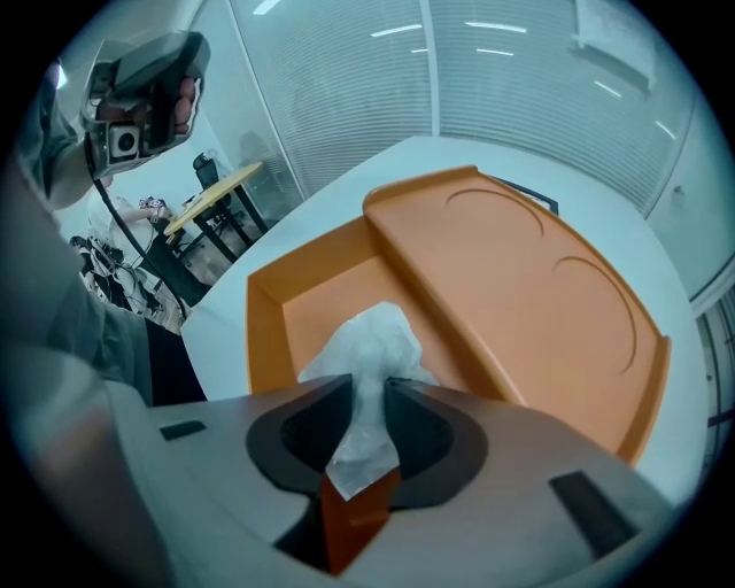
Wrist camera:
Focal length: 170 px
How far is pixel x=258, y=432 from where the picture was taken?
1.8 inches.

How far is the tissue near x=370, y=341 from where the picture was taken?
4.5 inches.

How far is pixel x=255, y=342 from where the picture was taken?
4.5 inches.

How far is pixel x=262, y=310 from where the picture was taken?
5.7 inches.

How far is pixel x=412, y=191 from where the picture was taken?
6.0 inches.

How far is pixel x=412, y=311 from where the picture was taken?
6.0 inches.

